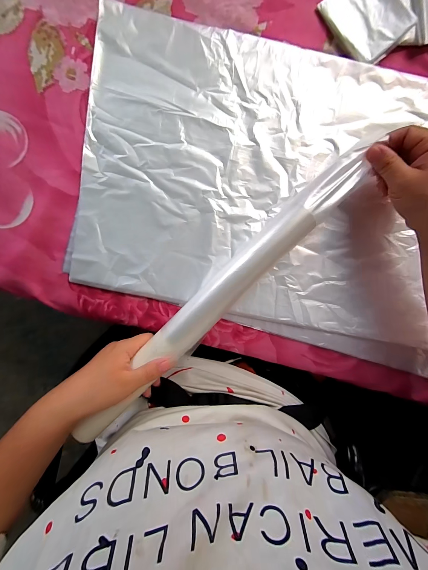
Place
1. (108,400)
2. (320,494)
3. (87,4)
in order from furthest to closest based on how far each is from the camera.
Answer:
(87,4) > (108,400) > (320,494)

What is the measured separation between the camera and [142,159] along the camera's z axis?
278 millimetres

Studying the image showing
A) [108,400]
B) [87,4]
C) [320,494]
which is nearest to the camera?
[320,494]

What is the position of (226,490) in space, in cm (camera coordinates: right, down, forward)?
(1.0, 15.6, 18.1)

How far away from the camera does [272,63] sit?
26.8 centimetres

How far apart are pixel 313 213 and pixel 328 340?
0.16 m

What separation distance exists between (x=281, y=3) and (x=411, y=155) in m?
0.23

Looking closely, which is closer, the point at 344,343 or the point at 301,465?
the point at 301,465

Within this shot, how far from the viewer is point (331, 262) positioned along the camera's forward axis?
0.973ft

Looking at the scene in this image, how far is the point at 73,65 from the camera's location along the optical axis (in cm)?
27.0

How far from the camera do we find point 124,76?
0.870 ft

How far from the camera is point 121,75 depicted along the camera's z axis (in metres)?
0.26

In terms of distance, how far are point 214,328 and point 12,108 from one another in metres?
0.35

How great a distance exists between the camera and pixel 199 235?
28.9cm

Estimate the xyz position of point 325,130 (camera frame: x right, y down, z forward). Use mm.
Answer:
(129, -180, 278)

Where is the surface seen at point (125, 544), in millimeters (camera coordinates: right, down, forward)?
(-59, 173, 160)

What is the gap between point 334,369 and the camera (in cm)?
32.1

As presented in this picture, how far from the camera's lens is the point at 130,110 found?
26.9cm

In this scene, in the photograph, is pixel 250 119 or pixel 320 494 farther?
pixel 250 119

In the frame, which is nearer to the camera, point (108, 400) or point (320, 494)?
point (320, 494)

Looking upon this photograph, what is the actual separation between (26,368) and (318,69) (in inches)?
46.82

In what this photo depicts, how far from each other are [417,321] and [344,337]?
0.09 metres

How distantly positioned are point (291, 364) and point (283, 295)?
0.319ft
